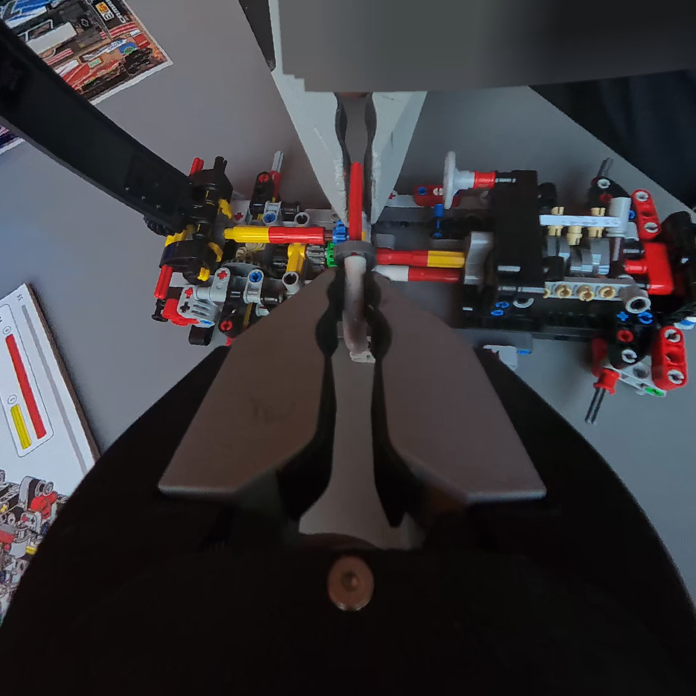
(1) Can you tell if the pale grey bushed pin @ <353, 297> is closer to the camera than pixel <287, 263>? Yes or no?
Solution: yes
(2) Could you estimate how far the red axle @ <356, 196> is from the camera? Answer in a sentence.
Solution: The estimated depth of the red axle @ <356, 196> from the camera is 144 millimetres.
(3) What is the distance between the red axle @ <356, 196> and the pale grey bushed pin @ <353, 297>, measured point to point? Answer in a sentence.
Solution: The Euclidean distance from the red axle @ <356, 196> to the pale grey bushed pin @ <353, 297> measures 40 millimetres.
(4) Find the depth of pixel <588, 455>. Answer in a sentence.
Solution: Measured from the camera, pixel <588, 455> is 71 millimetres away.
(5) How far from the camera would you say pixel <615, 246> is? Answer in a sentence.
Solution: The distance between the lens and pixel <615, 246> is 157 millimetres.
(6) Say whether pixel <492, 401> sits closer to the lens than pixel <21, 207> does. Yes or no?
Solution: yes
(7) For this image, determine the depth of pixel <221, 34>. Answer in a sentence.
Solution: Judging by eye, pixel <221, 34> is 272 millimetres from the camera.
